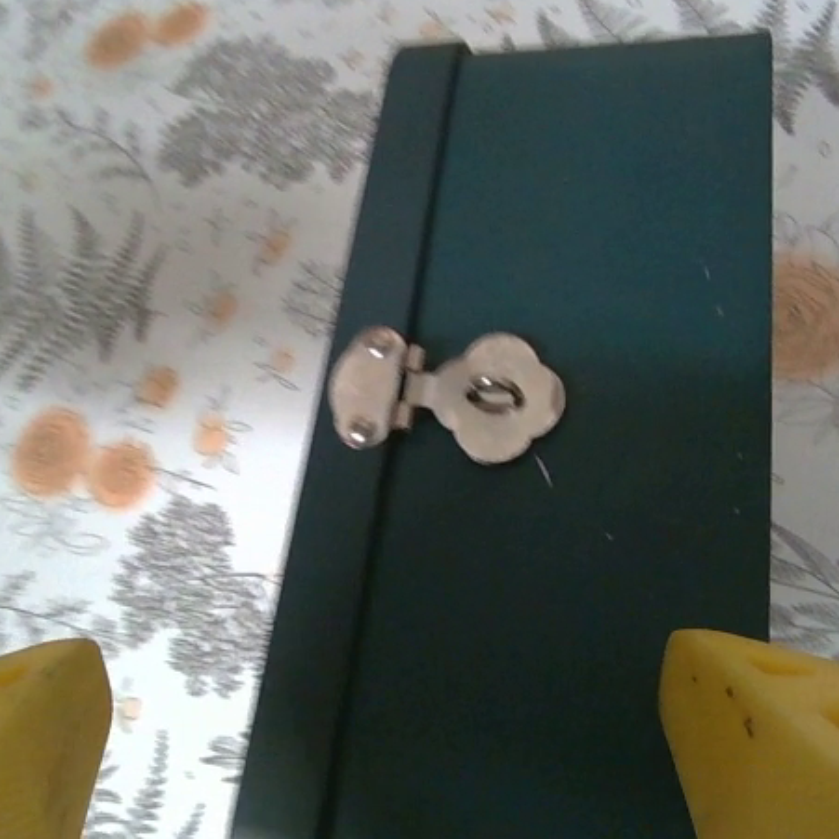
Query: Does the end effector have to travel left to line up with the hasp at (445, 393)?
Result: No
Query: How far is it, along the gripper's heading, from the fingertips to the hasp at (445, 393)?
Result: 4.4 cm or so.
